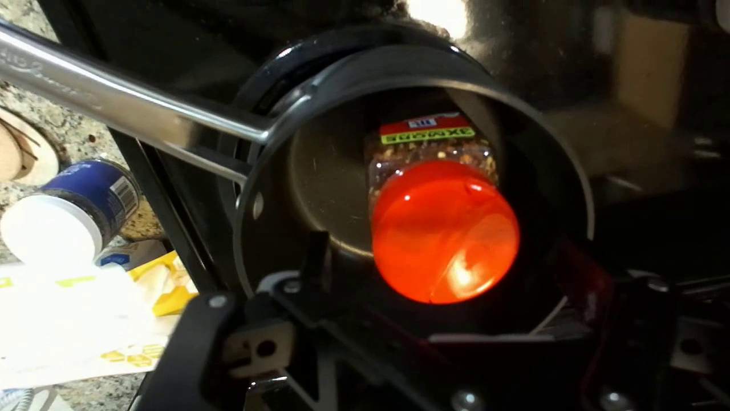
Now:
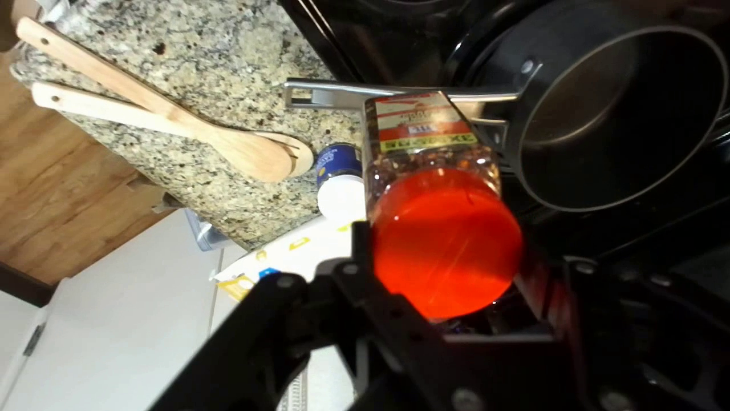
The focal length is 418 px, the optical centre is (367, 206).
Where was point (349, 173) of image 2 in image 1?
[71, 199]
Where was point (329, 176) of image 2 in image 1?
[34, 193]
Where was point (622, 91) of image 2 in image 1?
hidden
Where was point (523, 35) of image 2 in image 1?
[332, 69]
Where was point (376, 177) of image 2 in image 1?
moved
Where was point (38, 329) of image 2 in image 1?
out of view
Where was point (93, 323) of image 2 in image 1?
out of view
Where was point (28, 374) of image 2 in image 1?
out of view
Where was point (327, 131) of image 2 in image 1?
[91, 138]
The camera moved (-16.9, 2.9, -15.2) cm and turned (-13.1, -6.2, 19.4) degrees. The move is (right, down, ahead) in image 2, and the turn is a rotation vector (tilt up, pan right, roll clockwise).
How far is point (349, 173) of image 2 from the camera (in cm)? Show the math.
Same point in image 1: (71, 199)
Lens distortion: small
Without the rotation = (71, 199) rotated by (13.1, 6.2, -19.4) degrees = (131, 194)
Shift in x = 131 - 349 = -218 px
Pixels from centre = 131 - 367 = -236 px
Depth = (focal length * move right - pixels from centre * move ahead) / shift = (418 * (-16.9) - (-236) * (-15.2)) / (-218) = (-7064.2 - 3587.2) / (-218) = -10651.4 / (-218) = 48.9 cm
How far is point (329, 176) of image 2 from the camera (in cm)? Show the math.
Same point in image 1: (34, 193)
Lens distortion: small
Without the rotation = (34, 193) rotated by (13.1, 6.2, -19.4) degrees = (99, 200)
Shift in x = 99 - 329 = -230 px
Pixels from centre = 99 - 367 = -268 px
Depth = (focal length * move right - pixels from centre * move ahead) / shift = (418 * (-16.9) - (-268) * (-15.2)) / (-230) = (-7064.2 - 4073.6) / (-230) = -11137.8 / (-230) = 48.4 cm
